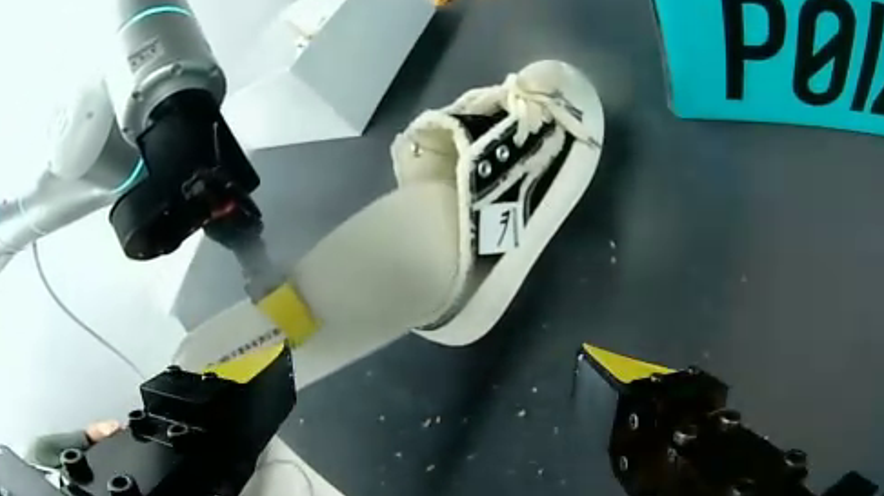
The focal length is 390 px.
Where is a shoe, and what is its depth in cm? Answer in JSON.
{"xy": [517, 142], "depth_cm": 25.3}
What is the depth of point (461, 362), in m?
0.28
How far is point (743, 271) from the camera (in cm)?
19.3
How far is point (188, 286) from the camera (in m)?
0.64
